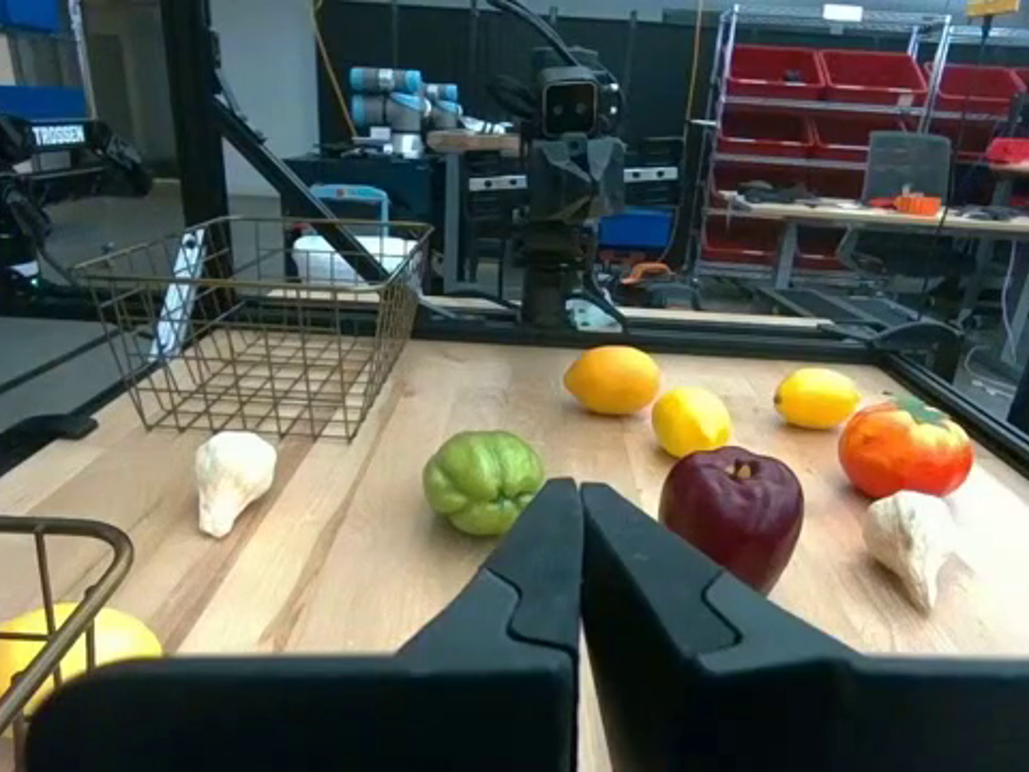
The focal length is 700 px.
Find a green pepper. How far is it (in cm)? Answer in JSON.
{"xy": [481, 474], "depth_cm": 38.7}
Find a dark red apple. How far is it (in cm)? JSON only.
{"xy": [734, 492], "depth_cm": 33.1}
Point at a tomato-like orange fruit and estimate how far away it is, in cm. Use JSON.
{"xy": [905, 447], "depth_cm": 45.1}
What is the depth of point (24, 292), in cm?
76.3
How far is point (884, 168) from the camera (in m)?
3.354
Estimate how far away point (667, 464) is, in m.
0.516
